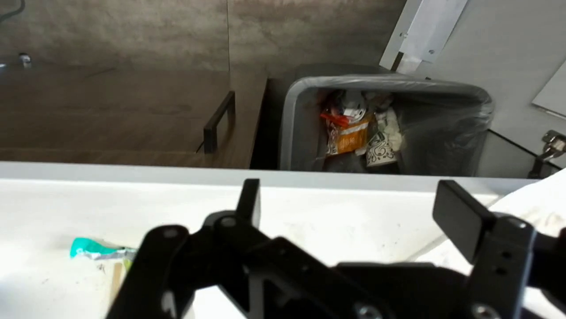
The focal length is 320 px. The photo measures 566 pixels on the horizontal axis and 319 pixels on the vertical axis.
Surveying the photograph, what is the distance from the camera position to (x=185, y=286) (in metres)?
0.11

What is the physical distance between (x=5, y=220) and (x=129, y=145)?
0.476ft

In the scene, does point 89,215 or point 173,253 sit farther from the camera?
point 89,215

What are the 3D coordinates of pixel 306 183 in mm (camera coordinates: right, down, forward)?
(21, 23, 323)

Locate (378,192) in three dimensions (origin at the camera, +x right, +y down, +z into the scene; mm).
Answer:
(91, 31, 316)

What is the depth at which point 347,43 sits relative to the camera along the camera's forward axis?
41.60 inches

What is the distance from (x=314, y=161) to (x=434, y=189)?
1.554ft

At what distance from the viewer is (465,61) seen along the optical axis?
0.78 metres

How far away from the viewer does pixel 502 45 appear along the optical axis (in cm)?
67.0

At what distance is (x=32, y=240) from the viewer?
0.33 m

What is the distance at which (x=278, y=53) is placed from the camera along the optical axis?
1.07 meters

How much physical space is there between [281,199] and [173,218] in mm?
111

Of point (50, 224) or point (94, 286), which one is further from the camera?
point (94, 286)

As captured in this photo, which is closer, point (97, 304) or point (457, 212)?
point (457, 212)

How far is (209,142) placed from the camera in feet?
1.30

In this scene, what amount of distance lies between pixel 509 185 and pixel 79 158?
46.9cm

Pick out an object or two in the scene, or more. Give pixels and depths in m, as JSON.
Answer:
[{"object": "orange packet", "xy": [352, 138], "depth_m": 0.817}, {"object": "patterned paper cup", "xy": [379, 154], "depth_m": 0.835}, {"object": "lime-and-teal wrapper", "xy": [90, 248], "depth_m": 0.324}, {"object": "counter", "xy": [132, 204], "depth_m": 0.317}]

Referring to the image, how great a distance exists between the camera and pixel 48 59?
1.06 m
